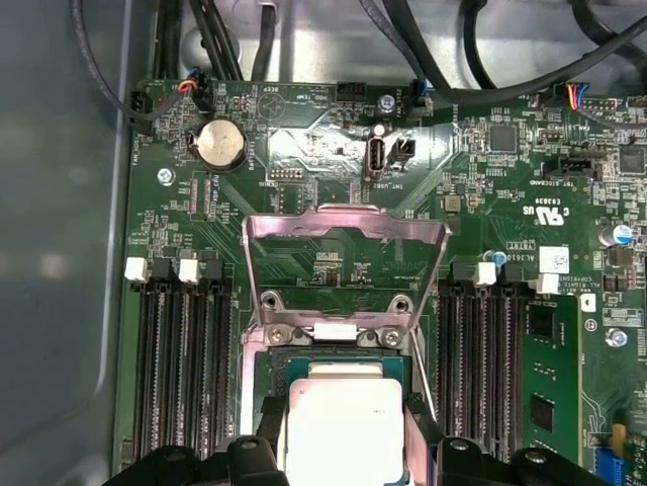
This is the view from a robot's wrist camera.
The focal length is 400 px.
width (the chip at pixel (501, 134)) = 1.2 cm.
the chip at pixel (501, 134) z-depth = 17.5 cm.
